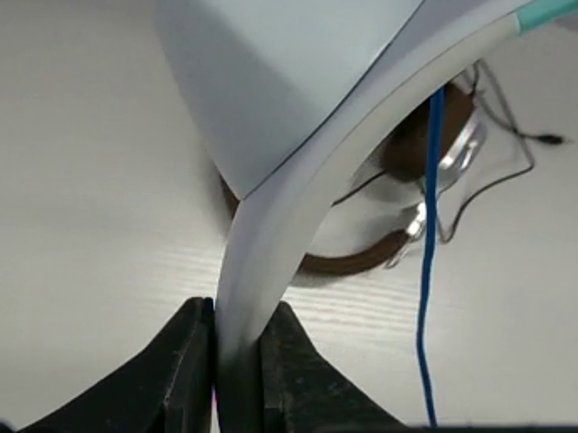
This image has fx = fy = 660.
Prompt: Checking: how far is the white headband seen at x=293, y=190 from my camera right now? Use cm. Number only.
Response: 10.8

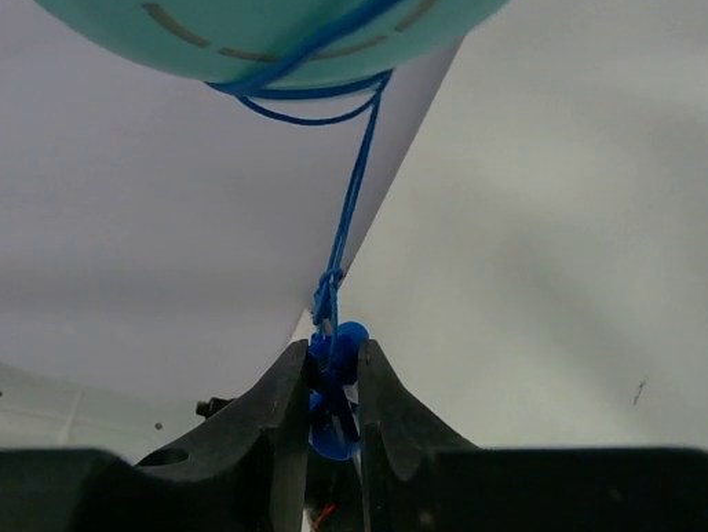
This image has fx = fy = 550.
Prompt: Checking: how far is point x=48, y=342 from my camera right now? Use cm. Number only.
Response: 71.7

